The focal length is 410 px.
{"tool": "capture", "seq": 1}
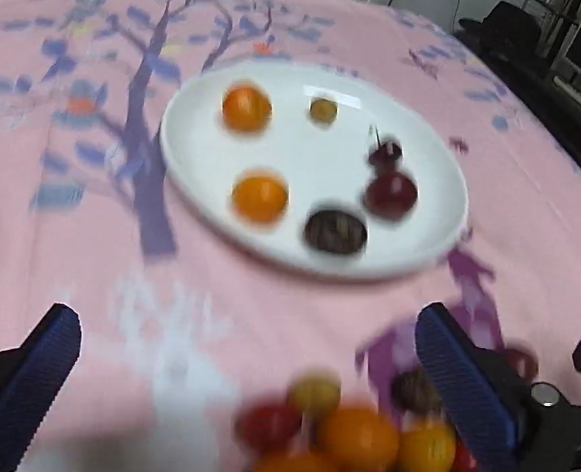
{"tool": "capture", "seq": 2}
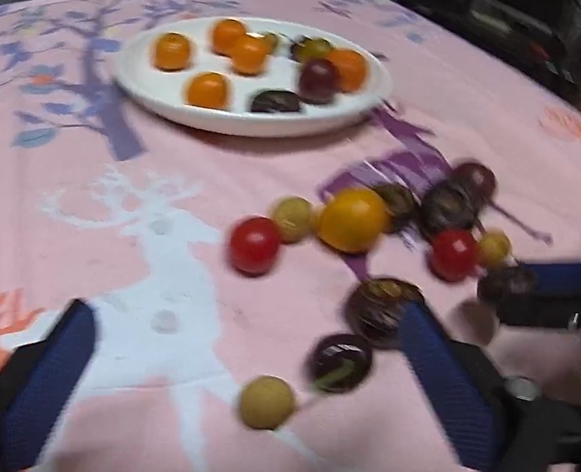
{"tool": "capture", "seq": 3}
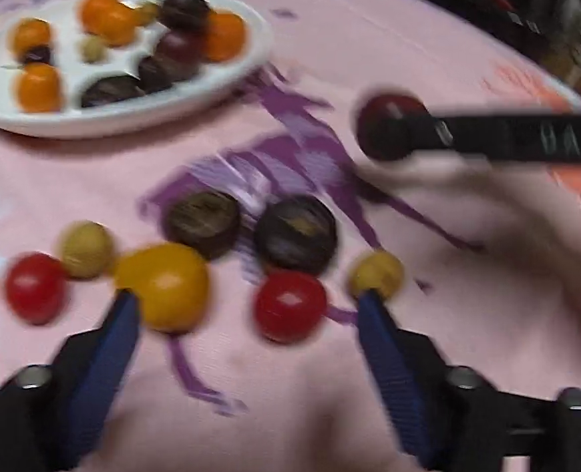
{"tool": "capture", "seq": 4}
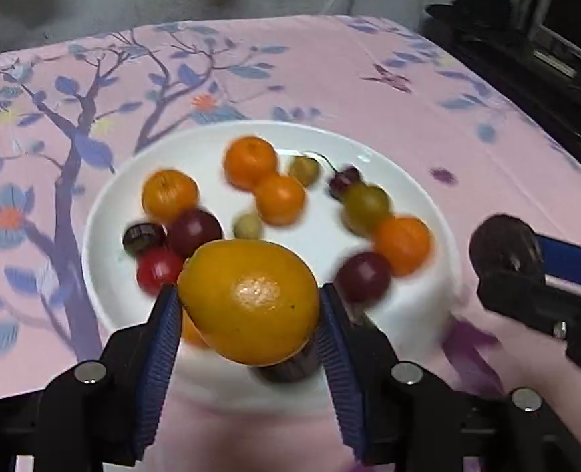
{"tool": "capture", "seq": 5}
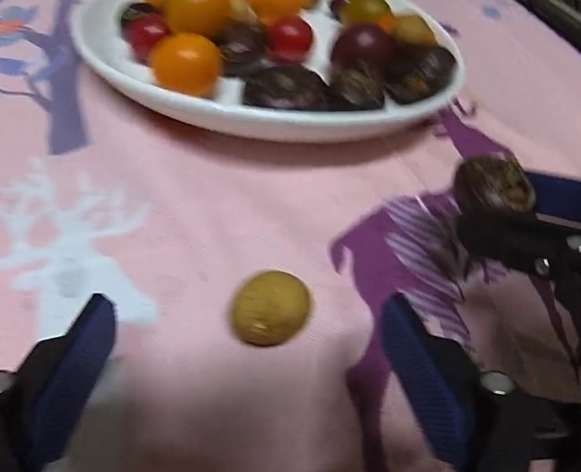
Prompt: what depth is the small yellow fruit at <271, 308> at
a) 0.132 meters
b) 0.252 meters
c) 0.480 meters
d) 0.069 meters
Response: a

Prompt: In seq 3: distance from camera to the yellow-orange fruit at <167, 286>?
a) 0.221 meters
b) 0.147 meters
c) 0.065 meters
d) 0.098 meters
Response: b

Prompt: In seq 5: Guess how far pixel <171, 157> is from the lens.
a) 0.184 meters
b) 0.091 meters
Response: a

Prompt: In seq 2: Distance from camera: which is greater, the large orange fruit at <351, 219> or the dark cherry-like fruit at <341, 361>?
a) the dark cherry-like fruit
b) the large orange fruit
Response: b

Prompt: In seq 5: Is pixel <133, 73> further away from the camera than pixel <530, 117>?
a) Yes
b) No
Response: b

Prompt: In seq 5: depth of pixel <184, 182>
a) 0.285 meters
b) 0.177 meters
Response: b

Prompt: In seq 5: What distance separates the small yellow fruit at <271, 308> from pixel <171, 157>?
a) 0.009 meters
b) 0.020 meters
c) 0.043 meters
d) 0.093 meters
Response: d

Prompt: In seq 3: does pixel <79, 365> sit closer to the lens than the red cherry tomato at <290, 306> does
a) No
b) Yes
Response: b

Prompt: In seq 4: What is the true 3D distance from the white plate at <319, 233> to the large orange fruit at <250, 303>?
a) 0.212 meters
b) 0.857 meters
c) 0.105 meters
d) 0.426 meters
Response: a

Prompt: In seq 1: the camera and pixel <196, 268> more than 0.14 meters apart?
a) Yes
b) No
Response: a

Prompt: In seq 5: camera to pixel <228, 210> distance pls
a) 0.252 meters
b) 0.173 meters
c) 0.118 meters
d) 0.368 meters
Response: b

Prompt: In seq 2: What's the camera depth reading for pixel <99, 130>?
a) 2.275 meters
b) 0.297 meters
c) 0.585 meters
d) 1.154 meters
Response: b

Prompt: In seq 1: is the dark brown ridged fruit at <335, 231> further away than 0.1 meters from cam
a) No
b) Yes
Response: b

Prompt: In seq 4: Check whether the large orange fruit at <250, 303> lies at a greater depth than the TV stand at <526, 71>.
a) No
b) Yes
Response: a

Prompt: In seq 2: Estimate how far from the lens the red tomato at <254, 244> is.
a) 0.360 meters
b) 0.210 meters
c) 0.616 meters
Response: b

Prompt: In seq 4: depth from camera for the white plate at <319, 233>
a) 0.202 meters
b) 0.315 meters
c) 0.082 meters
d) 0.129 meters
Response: b

